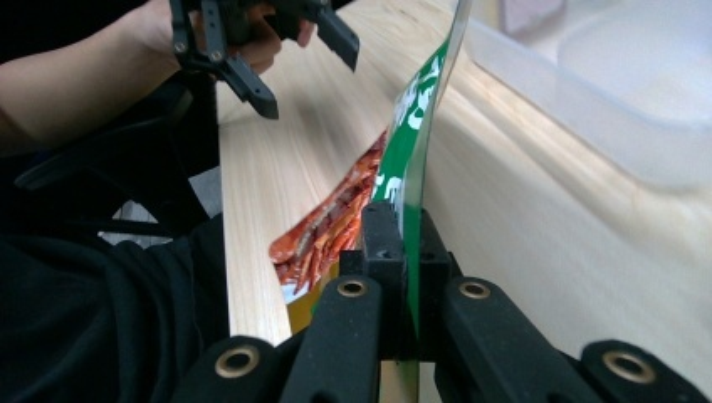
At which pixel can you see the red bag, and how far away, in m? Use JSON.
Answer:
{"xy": [336, 220], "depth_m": 0.254}

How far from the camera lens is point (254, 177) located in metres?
0.339

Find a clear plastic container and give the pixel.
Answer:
[607,93]

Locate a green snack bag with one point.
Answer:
[415,109]

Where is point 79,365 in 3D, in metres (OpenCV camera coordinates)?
(-0.191, 0.113, 0.251)

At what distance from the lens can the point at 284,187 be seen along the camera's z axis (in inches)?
12.27

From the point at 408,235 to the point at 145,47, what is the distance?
0.358m

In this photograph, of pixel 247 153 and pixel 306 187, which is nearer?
pixel 306 187

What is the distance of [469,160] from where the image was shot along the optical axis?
251mm

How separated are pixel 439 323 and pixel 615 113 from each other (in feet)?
0.542

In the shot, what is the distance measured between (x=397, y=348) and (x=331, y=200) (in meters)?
0.194

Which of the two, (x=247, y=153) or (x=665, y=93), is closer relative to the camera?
(x=665, y=93)

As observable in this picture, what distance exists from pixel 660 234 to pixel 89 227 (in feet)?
5.254

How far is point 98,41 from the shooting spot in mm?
342

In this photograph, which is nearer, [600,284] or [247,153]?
[600,284]

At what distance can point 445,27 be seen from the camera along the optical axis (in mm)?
379

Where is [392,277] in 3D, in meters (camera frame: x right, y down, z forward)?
(0.008, 0.016, 0.079)

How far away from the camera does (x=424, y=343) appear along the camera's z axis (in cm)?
7.9

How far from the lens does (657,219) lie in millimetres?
179

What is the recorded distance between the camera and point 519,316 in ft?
0.206
